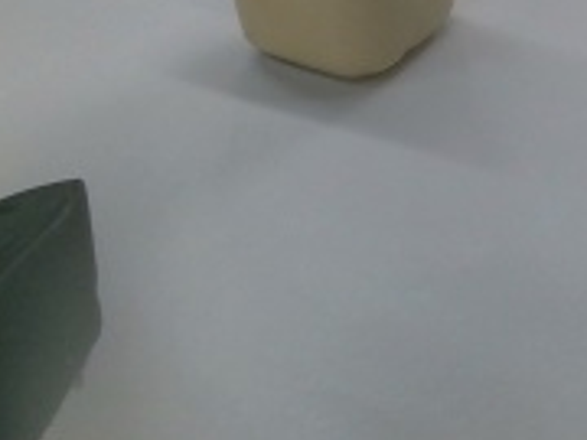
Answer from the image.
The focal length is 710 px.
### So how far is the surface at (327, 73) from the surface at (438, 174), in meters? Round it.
Approx. 0.08 meters

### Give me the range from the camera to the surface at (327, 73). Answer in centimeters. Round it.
Approx. 30 centimeters

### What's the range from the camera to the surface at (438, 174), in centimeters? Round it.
Approx. 26 centimeters

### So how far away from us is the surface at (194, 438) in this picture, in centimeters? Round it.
Approx. 20 centimeters

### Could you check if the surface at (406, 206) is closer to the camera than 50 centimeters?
Yes

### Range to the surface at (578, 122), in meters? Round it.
Approx. 0.26 meters

